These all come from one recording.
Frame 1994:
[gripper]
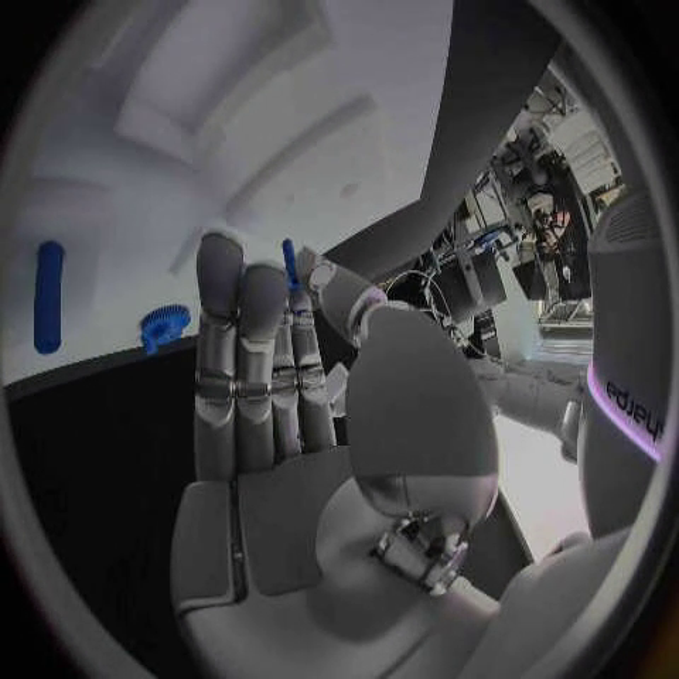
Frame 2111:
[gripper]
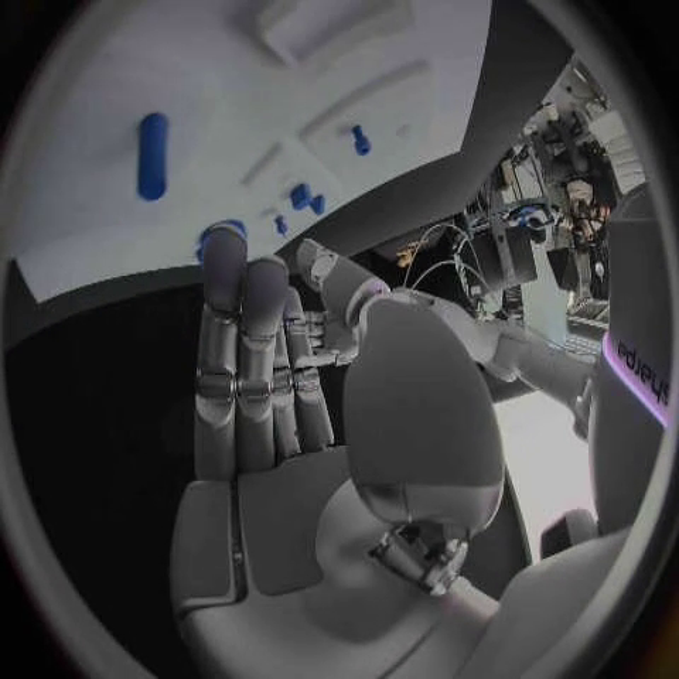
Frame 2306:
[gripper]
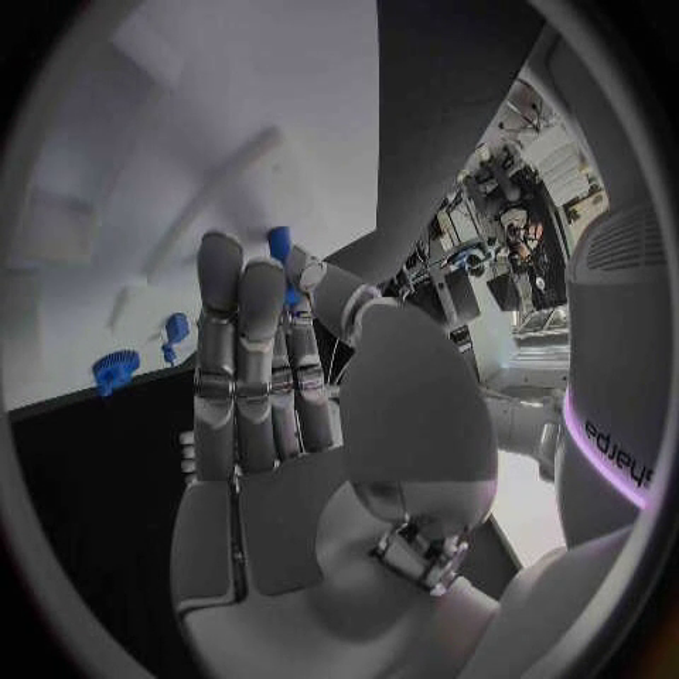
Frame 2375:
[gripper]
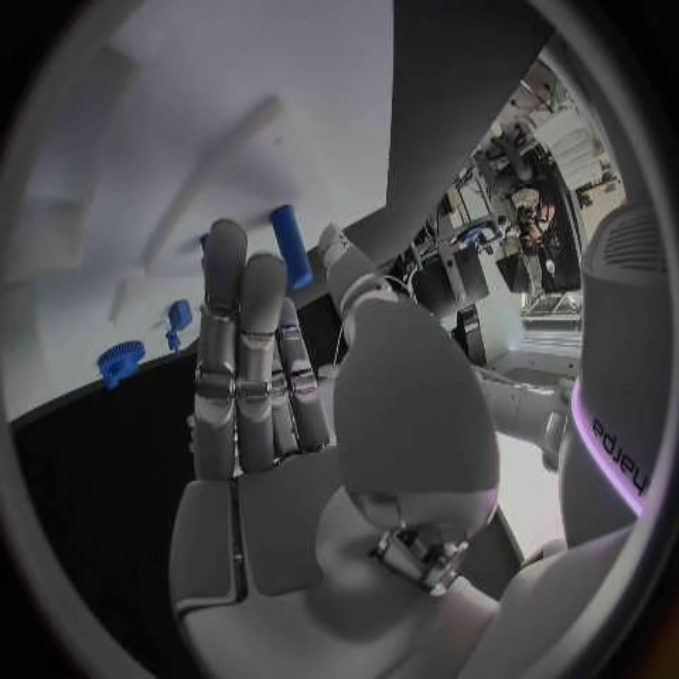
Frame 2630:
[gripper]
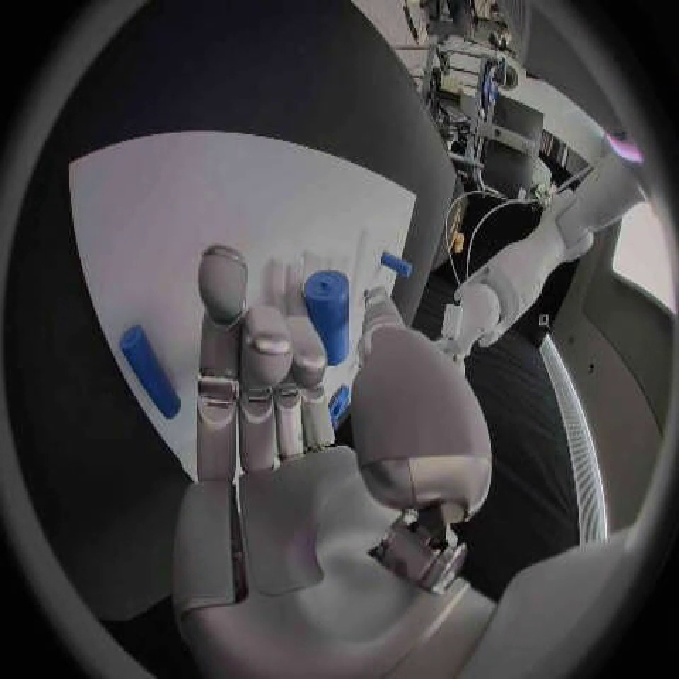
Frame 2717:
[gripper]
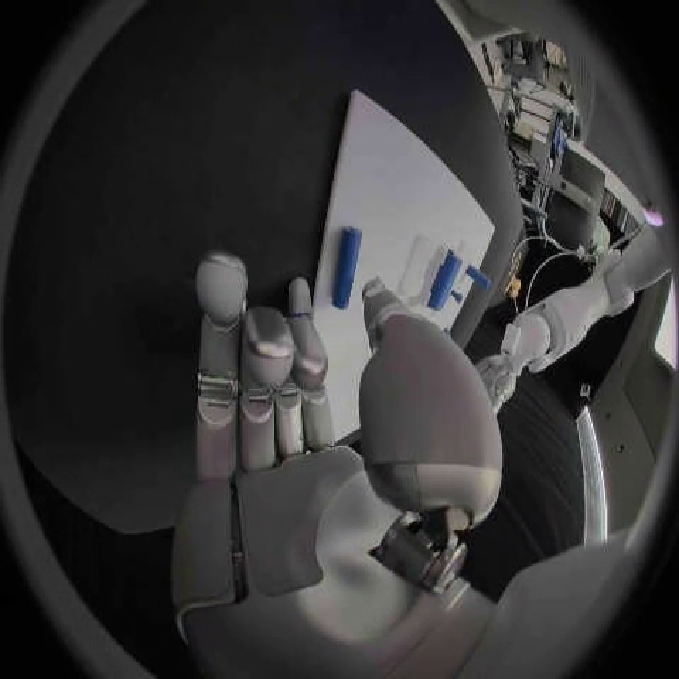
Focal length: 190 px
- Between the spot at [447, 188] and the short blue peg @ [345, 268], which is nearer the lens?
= short blue peg @ [345, 268]
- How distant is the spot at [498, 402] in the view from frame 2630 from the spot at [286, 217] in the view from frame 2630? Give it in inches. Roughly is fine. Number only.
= 68
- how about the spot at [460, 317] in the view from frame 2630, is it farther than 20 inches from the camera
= No
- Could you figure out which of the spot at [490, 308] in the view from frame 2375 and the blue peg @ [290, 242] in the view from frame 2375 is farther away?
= spot at [490, 308] in the view from frame 2375
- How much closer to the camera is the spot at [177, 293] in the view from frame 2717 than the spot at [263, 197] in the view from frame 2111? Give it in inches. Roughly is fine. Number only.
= 4
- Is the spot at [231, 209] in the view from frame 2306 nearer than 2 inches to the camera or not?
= No
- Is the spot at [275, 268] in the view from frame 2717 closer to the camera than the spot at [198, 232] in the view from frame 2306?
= No
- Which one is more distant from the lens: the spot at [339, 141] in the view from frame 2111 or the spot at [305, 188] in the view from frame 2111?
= spot at [305, 188] in the view from frame 2111
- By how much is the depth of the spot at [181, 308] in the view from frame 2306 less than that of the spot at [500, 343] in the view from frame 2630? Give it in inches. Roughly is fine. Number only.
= 61
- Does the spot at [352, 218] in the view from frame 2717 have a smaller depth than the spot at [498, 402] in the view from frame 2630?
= Yes
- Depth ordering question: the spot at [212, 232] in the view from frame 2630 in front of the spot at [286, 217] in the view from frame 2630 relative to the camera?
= Yes
